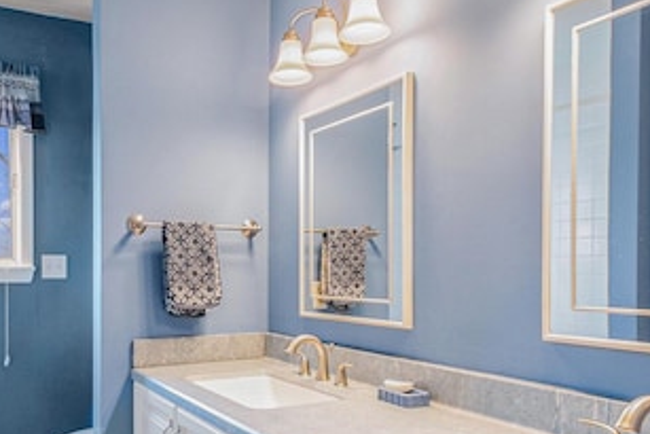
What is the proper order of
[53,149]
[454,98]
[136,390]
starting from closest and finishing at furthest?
[454,98]
[136,390]
[53,149]

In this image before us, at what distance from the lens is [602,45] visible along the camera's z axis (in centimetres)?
136

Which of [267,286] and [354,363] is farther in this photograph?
[267,286]

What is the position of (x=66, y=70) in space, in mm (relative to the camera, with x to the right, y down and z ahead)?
(-1265, -696, 3057)

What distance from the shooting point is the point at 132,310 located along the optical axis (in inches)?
86.6

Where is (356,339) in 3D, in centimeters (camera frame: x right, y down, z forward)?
(10, 41, 199)

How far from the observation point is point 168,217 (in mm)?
2305

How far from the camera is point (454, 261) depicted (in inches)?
65.0

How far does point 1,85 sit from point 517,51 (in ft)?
7.58

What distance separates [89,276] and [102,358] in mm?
986

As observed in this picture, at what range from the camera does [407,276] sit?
5.85 ft

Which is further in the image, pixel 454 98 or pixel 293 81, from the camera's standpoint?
pixel 293 81

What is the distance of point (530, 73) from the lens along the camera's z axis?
151cm

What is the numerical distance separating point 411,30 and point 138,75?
3.34 feet

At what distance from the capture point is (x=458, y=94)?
1.70 metres

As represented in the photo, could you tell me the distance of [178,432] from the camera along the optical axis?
1697mm

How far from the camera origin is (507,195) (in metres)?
1.53

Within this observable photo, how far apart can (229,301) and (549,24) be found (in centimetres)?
149

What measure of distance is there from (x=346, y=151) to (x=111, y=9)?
100 cm

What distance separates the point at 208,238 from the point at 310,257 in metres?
0.39

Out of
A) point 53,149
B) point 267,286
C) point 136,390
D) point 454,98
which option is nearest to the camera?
point 454,98

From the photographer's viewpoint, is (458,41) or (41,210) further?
(41,210)

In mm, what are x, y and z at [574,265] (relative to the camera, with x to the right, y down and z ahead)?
(526, 111, 1351)
